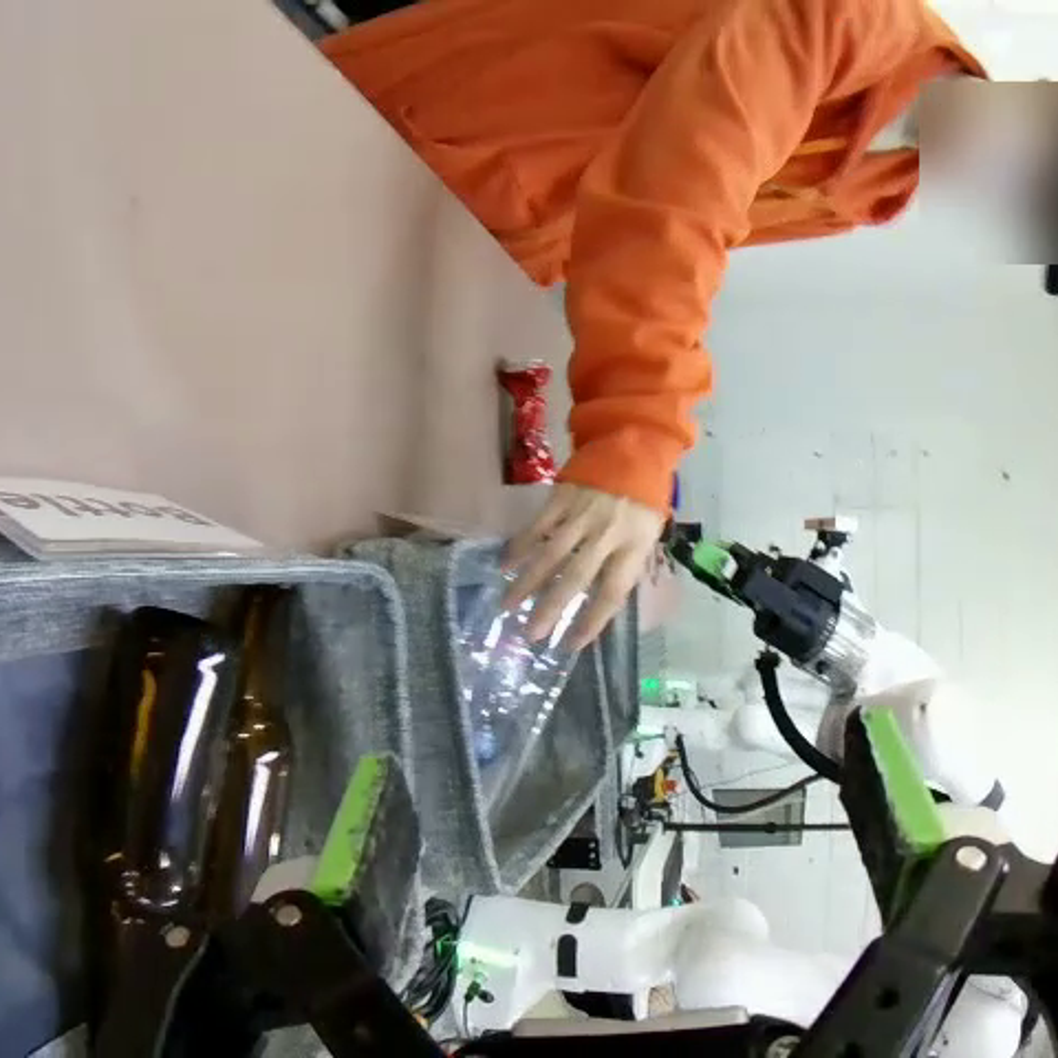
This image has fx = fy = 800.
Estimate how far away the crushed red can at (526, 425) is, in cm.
78.7
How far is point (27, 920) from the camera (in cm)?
22.5
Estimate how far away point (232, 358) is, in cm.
37.5
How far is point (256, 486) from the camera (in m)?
0.40
